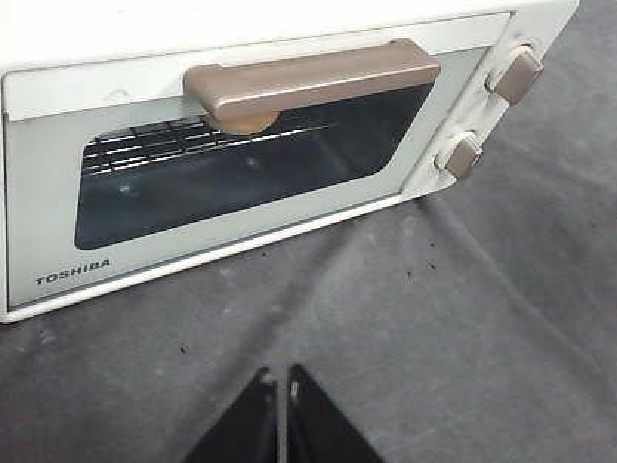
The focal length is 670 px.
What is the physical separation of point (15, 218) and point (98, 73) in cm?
8.7

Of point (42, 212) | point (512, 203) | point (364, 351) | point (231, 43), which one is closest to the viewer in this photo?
point (231, 43)

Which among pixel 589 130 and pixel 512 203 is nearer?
pixel 512 203

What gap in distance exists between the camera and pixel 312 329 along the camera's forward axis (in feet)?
1.494

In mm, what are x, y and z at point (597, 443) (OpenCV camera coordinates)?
(198, 145, 473)

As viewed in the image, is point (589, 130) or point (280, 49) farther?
point (589, 130)

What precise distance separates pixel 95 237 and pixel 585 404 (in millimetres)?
361

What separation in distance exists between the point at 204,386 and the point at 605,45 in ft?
2.489

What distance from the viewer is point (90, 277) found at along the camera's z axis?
0.377m

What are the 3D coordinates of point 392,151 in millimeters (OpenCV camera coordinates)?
(58, -55, 466)

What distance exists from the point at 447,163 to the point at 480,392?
0.166 meters

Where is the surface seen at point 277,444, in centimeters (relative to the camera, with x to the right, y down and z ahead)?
(-0.5, 3.2, 10.2)

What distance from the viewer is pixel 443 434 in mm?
437

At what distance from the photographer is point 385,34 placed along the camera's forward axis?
346 mm

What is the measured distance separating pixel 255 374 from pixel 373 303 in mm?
112

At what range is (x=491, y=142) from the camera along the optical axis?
26.48 inches

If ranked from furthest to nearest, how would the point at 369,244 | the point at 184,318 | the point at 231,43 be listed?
the point at 369,244, the point at 184,318, the point at 231,43

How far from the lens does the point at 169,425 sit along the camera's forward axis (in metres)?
0.381

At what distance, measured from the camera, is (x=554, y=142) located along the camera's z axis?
70.9 cm

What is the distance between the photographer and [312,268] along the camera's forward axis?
491mm

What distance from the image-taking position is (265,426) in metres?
0.095

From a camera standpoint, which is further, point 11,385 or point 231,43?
point 11,385

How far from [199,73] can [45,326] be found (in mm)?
200
